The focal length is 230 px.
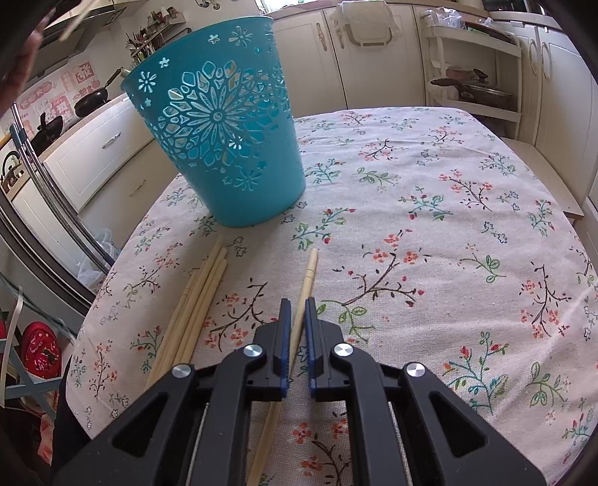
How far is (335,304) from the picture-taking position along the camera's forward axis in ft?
0.419

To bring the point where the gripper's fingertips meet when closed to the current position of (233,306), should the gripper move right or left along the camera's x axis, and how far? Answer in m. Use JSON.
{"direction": "left", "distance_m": 0.045}

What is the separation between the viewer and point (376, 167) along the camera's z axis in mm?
205

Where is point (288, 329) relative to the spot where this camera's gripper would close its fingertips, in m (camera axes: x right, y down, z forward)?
(-0.006, -0.002, -0.033)

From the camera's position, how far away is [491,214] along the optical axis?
132mm

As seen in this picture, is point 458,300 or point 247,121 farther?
point 247,121

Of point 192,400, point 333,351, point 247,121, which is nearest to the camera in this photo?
point 192,400

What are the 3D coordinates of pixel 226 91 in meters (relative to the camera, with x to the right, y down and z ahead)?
(-0.043, -0.095, 0.108)

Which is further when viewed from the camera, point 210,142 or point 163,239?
point 163,239

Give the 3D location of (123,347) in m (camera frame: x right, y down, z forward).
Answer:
(-0.148, 0.082, 0.139)

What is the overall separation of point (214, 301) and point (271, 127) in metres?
0.129

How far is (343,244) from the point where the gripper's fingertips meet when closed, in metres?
0.057

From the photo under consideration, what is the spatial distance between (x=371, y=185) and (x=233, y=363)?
0.177 meters

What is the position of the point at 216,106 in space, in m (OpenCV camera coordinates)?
(-0.050, -0.087, 0.113)

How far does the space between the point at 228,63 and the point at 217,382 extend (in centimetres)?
15.6

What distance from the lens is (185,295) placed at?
0.159 meters

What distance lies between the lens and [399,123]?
0.261 meters

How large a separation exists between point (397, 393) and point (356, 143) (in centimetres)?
25.8

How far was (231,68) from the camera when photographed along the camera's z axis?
99mm

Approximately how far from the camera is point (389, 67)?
675mm

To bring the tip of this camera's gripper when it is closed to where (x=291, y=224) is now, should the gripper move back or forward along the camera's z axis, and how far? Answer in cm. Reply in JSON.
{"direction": "forward", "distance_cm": 5.4}

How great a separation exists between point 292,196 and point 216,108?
0.101 m

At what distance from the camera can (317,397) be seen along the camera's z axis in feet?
0.219

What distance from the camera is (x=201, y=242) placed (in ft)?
0.658

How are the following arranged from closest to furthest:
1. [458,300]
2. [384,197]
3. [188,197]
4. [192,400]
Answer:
[192,400] < [458,300] < [384,197] < [188,197]

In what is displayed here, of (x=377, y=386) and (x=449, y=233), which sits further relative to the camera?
(x=449, y=233)

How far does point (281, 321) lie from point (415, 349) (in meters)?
0.068
